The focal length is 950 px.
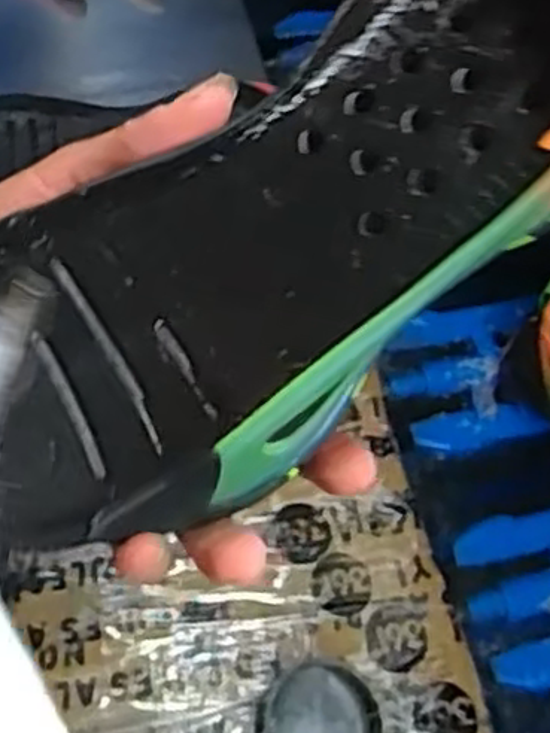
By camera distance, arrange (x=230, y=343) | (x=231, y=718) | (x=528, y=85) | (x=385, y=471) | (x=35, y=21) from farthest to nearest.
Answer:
1. (x=35, y=21)
2. (x=385, y=471)
3. (x=231, y=718)
4. (x=230, y=343)
5. (x=528, y=85)

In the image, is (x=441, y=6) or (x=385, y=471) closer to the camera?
(x=441, y=6)

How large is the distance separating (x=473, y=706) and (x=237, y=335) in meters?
0.377

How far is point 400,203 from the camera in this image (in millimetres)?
239

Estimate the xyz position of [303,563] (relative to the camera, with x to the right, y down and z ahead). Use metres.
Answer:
(0.014, 0.108, 0.574)

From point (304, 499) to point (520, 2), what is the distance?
1.298 ft

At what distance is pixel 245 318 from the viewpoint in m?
0.257

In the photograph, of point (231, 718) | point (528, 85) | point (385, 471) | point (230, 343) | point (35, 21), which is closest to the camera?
point (528, 85)

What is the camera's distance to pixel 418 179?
0.238 metres

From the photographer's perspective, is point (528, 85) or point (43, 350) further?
point (43, 350)

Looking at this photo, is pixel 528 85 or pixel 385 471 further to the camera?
pixel 385 471

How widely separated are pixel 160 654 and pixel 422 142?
15.13 inches

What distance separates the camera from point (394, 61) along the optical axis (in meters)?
0.246

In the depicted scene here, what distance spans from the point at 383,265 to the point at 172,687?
368 millimetres

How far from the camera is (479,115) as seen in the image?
0.774 feet

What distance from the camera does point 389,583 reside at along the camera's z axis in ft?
1.894

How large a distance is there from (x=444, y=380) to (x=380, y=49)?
1.416 ft

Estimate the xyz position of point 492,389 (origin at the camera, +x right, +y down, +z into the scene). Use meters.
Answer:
(0.144, 0.011, 0.666)

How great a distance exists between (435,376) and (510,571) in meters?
0.125

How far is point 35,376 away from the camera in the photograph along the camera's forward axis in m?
0.268

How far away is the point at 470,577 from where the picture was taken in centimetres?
62.4

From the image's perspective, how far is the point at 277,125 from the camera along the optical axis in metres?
0.252

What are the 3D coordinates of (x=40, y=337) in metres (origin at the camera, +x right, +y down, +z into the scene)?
(-0.066, -0.009, 0.267)
